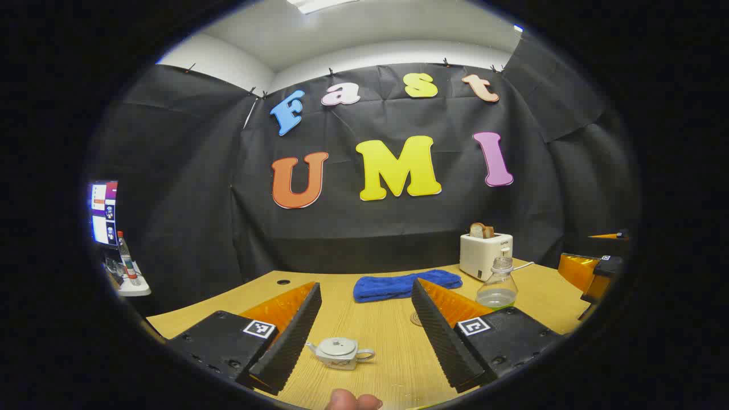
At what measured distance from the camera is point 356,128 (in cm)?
77.7

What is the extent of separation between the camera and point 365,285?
0.539 meters

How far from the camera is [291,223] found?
76.7cm

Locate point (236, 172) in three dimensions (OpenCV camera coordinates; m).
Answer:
(-0.725, -0.237, 0.823)

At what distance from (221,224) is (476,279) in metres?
1.130

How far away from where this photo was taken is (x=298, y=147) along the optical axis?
0.817 meters

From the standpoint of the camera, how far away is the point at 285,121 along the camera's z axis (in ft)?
2.755

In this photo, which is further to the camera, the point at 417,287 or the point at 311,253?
the point at 311,253

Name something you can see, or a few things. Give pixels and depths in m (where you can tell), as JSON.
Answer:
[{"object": "blue cloth", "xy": [408, 285], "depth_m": 0.488}, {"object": "small white teapot", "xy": [339, 352]}, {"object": "monitor", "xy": [103, 210]}, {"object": "table", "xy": [376, 336], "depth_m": 0.286}, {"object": "round coaster", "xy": [414, 319]}, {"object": "white toaster", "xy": [486, 254], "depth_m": 0.436}]

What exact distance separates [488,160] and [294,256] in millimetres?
985

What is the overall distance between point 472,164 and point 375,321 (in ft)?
2.424

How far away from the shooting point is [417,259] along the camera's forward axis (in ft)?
2.204

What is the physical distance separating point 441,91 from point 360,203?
0.822 meters

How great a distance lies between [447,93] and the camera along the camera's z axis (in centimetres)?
71.3

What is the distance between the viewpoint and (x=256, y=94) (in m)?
0.883

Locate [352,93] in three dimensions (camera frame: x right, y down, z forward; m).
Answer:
(-0.068, -0.732, 0.811)

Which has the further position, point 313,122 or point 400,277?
point 313,122

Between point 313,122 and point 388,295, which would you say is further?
point 313,122
